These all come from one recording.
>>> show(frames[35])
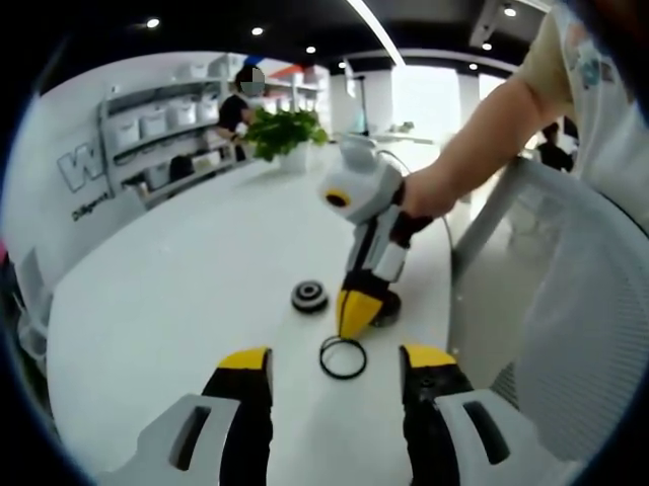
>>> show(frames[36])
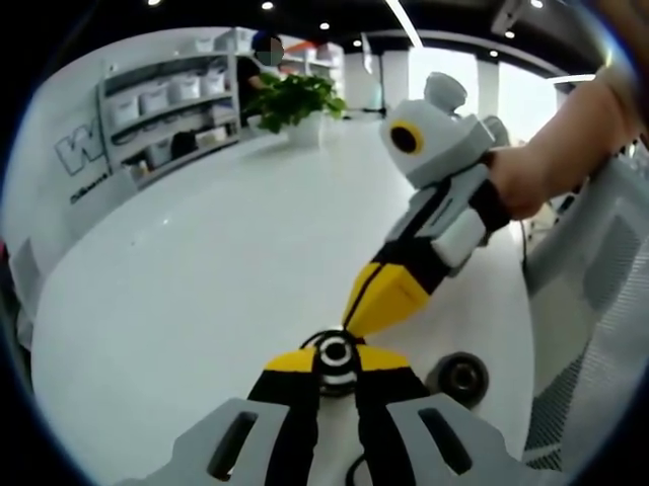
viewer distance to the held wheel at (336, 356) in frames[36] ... 119 mm
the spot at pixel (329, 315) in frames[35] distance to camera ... 236 mm
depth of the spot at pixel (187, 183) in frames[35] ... 2034 mm
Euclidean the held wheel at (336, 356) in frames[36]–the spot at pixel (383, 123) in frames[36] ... 171 mm
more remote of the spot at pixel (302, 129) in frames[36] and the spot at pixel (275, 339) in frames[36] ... the spot at pixel (302, 129) in frames[36]
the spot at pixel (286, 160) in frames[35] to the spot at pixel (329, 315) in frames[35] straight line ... 786 mm
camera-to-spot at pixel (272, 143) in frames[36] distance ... 873 mm
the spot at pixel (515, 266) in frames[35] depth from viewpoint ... 1408 mm
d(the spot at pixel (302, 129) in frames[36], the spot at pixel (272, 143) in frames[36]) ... 266 mm
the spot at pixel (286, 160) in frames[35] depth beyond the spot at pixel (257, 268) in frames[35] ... 528 mm
